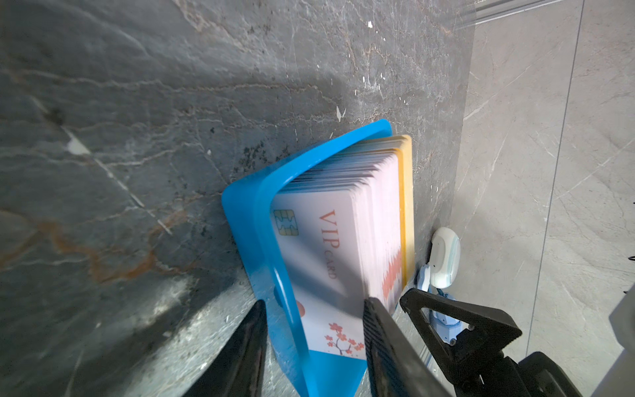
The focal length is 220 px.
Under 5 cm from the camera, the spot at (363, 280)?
No
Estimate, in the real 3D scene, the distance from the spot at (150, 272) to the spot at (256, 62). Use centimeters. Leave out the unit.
8.8
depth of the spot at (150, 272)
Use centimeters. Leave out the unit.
7.7
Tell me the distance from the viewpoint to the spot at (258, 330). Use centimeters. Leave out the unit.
7.8
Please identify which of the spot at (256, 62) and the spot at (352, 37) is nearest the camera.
spot at (256, 62)
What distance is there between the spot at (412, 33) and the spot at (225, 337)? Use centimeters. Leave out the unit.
28.8
